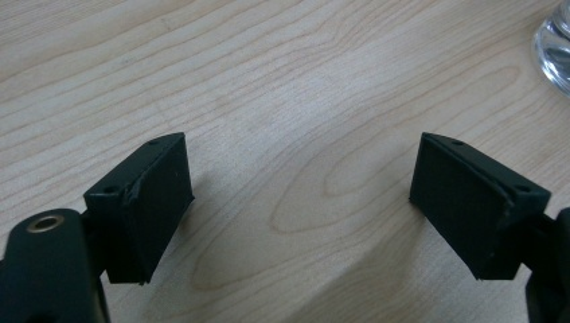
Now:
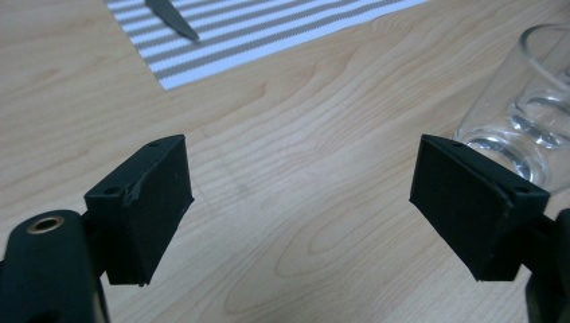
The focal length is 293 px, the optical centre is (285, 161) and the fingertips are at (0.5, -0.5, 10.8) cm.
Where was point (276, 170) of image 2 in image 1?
[273, 73]
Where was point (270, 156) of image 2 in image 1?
[265, 54]
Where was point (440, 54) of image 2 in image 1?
out of view
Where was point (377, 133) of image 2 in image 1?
[428, 16]
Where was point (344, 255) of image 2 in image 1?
[380, 197]
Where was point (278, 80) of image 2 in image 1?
out of view
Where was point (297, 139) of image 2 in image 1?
[306, 27]
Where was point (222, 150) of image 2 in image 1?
[192, 46]
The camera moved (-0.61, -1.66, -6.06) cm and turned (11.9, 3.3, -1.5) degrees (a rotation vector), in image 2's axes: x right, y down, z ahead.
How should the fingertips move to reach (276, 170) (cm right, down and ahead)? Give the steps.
Same point in image 1: (273, 73)
Lens distortion: small
Without the rotation = (273, 73) rotated by (-11.9, -3.3, 1.5) degrees = (258, 136)
Shift in y = 136 − 170 = -34 px
Pixels from centre = 136 − 161 = -25 px
Depth = (focal length × move down − pixels from centre × move ahead) / shift = (293 × (-1.66) − (-25) × (-6.06)) / (-34) = (-486.38 − 151.5) / (-34) = -637.88 / (-34) = 18.8 cm
Right of the camera = (x − centre x) × depth / focal length = (276 − 285) × 18.8 / 293 = -0.6 cm
Down from the camera = (y − centre y) × depth / focal length = (170 − 161) × 18.8 / 293 = 0.6 cm
Offset = (right, down, depth) − fingertips = (-0.6, 0.6, 18.8) − (0.5, -0.5, 10.8) = (-1.1, 1.1, 8.0) cm
Between the fingers? no
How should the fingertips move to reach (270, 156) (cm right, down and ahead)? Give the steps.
Same point in image 1: (265, 54)
Lens distortion: small
Without the rotation = (265, 54) rotated by (-11.9, -3.3, 1.5) degrees = (251, 118)
Shift in y = 118 − 156 = -38 px
Pixels from centre = 118 − 161 = -43 px
Depth = (focal length × move down − pixels from centre × move ahead) / shift = (293 × (-1.66) − (-43) × (-6.06)) / (-38) = (-486.38 − 260.58) / (-38) = -746.96 / (-38) = 19.7 cm
Right of the camera = (x − centre x) × depth / focal length = (270 − 285) × 19.7 / 293 = -1.0 cm
Down from the camera = (y − centre y) × depth / focal length = (156 − 161) × 19.7 / 293 = -0.3 cm
Offset = (right, down, depth) − fingertips = (-1.0, -0.3, 19.7) − (0.5, -0.5, 10.8) = (-1.5, 0.2, 8.9) cm
Between the fingers? no
